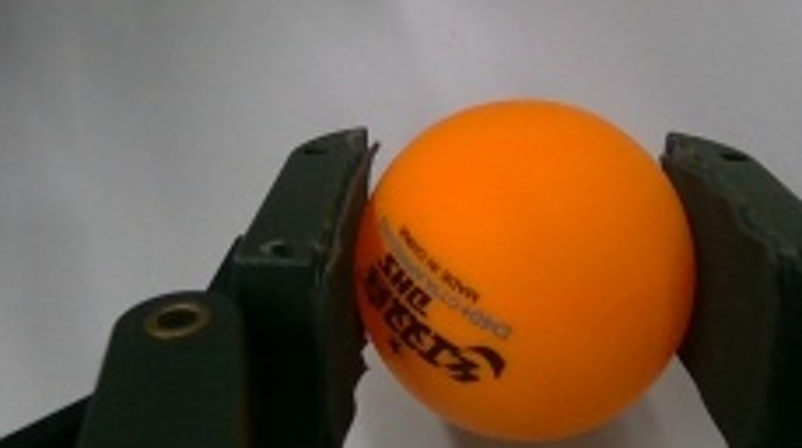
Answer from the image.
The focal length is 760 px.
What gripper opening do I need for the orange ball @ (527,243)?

Somewhere near 3.3 cm.

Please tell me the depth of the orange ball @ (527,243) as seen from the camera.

The camera is 6.5 cm from the orange ball @ (527,243).

